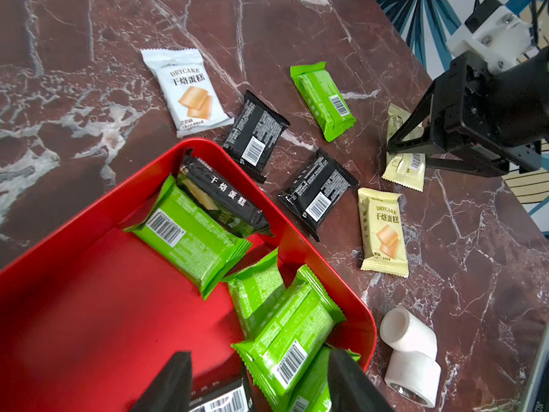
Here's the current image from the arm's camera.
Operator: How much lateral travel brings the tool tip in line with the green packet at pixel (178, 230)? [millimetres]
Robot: 59 millimetres left
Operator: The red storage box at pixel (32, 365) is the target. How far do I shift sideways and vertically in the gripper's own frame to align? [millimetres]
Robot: 135 millimetres left, 59 millimetres down
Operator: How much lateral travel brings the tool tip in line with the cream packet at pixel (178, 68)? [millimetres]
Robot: 73 millimetres left
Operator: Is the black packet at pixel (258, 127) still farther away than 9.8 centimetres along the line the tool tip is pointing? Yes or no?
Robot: yes
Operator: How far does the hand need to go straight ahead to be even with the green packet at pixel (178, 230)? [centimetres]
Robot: 10.5 centimetres
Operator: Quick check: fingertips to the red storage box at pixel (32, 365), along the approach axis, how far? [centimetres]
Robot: 3.9 centimetres
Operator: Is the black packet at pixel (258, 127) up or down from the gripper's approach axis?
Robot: up
